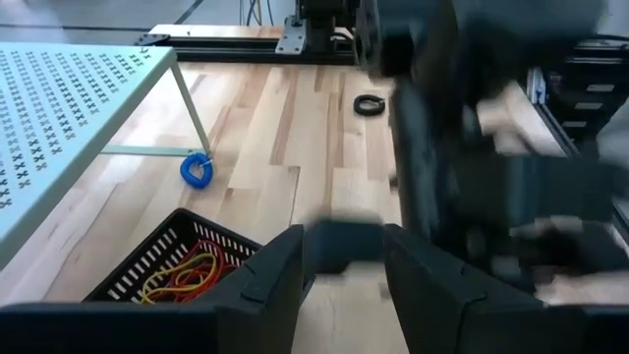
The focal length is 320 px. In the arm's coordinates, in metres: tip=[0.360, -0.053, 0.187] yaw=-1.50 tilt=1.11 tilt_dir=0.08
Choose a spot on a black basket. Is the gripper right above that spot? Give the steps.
Black basket: at (184, 229)
Where the gripper would land: below the image
Error right in the image ≈ -0.143 m
Error up in the image ≈ 0.118 m
Image right, in the arm's axes = (cos(yaw), sin(yaw)) = (cos(-1.50), sin(-1.50)) = (0.071, -0.997)
Image up, in the arm's axes = (-sin(yaw), cos(yaw)) = (0.997, 0.071)
Move = error right * image right + error up * image up = -0.143 * (0.071, -0.997) + 0.118 * (0.997, 0.071) = (0.107, 0.151) m
Goal = tip + move = (0.360, -0.053) + (0.107, 0.151) = (0.467, 0.098) m
Length of the move = sqrt(0.107^2 + 0.151^2) = 0.185 m
Lined up (within 0.02 m)? 0.185 >= 0.02, so no
